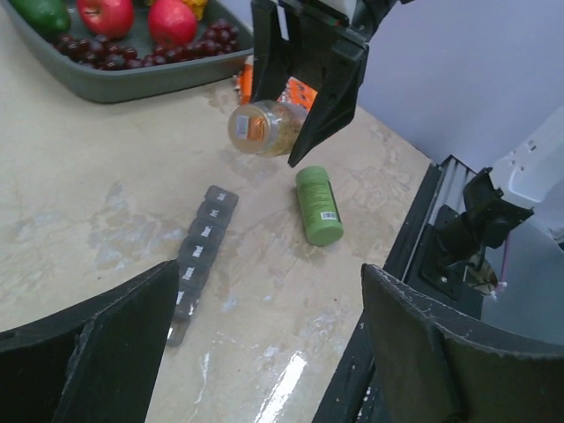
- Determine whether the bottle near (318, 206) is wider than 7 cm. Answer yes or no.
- No
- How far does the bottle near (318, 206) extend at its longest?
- 11.4 cm
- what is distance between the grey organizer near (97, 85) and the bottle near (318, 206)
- 32.5 cm
